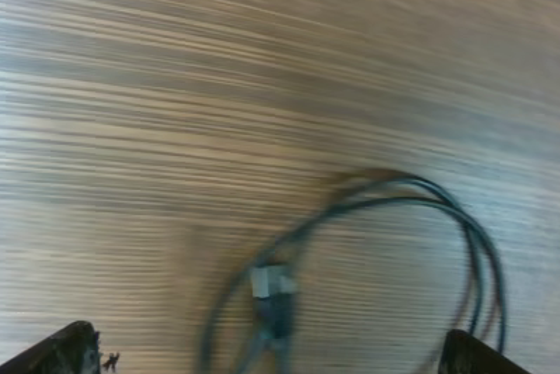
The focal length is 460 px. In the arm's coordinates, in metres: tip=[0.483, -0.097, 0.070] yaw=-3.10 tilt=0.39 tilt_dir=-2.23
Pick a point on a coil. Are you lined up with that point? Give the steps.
Coil: pixel (274, 283)
Where the gripper would land: (219, 243)
Offset right in the image ≈ 0.021 m
Offset up in the image ≈ -0.018 m
Image right, in the arm's axes = (cos(yaw), sin(yaw)) = (cos(-3.10), sin(-3.10)) = (-0.999, -0.042)
Image up, in the arm's axes = (-sin(yaw), cos(yaw)) = (0.042, -0.999)
Move = offset right * image right + offset up * image up = 0.021 * (-0.999, -0.042) + (-0.018) * (0.042, -0.999) = (-0.022, 0.017) m
Target = tip + move = (0.483, -0.097) + (-0.022, 0.017) = (0.461, -0.080) m
Distance to move = sqrt((-0.022)^2 + 0.017^2) = 0.028 m
Lined up (within 0.02 m)? 0.028 >= 0.02, so no
